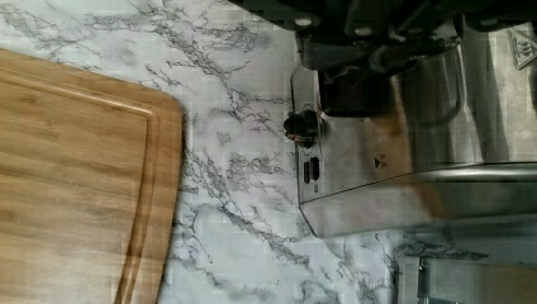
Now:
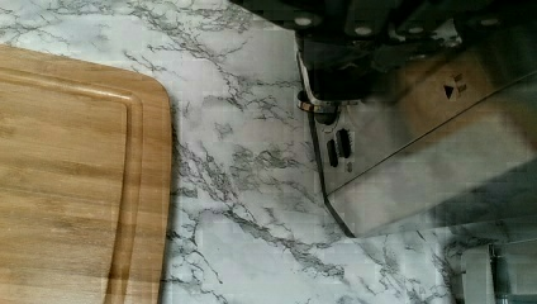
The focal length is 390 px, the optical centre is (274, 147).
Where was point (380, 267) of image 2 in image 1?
[339, 260]
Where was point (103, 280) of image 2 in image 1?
[122, 256]
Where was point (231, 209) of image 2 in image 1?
[224, 205]
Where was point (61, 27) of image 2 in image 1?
[95, 41]
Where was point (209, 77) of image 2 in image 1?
[215, 92]
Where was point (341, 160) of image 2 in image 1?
[311, 180]
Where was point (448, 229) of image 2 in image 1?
[400, 234]
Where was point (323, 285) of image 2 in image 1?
[291, 271]
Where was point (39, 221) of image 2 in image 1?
[77, 208]
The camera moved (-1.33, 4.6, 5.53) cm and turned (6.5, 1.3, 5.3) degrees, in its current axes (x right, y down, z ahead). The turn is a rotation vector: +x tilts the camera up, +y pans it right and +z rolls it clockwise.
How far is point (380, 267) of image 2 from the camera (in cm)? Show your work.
In image 1: (339, 260)
Lens distortion: small
With the camera's turn undone = (339, 260) rotated by (-6.5, -1.3, -5.3) degrees = (345, 303)
Shift in y = 303 - 267 = 36 px
Pixels from centre = 303 - 147 = 156 px
Depth = (focal length * move down - pixels from centre * move ahead) / shift = (390 * 4.6 - 156 * 5.53) / 36 = (1794 - 862.68) / 36 = 931.32 / 36 = 25.9 cm
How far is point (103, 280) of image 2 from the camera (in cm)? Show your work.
In image 1: (122, 256)
Lens distortion: small
With the camera's turn undone = (122, 256) rotated by (-6.5, -1.3, -5.3) degrees = (119, 322)
Shift in y = 322 - 280 = 42 px
Pixels from centre = 322 - 147 = 175 px
Depth = (focal length * move down - pixels from centre * move ahead) / shift = (390 * 4.6 - 175 * 5.53) / 42 = (1794 - 967.75) / 42 = 826.25 / 42 = 19.7 cm
